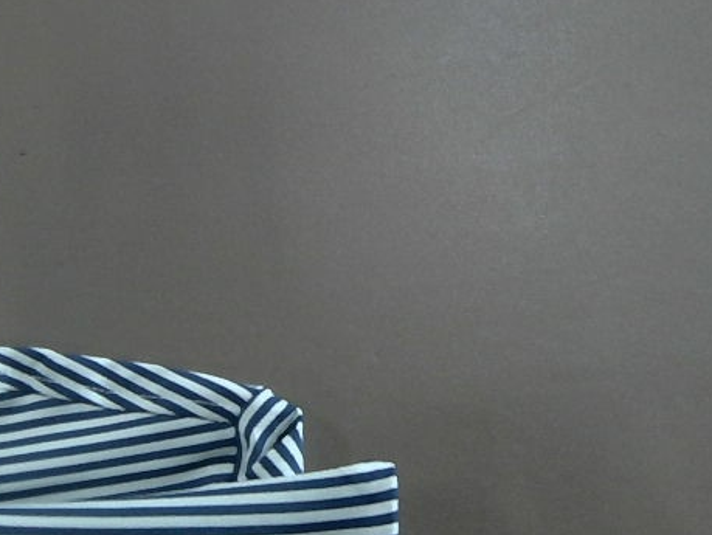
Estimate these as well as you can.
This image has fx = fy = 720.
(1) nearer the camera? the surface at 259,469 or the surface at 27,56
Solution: The surface at 259,469.
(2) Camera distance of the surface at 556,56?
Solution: 28 centimetres.
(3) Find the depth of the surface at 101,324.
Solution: 27 centimetres.
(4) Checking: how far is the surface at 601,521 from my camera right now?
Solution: 23 centimetres.
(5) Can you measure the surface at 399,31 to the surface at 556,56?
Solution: 6 centimetres.
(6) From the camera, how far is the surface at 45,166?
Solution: 29 centimetres.
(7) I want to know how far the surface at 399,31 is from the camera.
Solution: 29 centimetres.
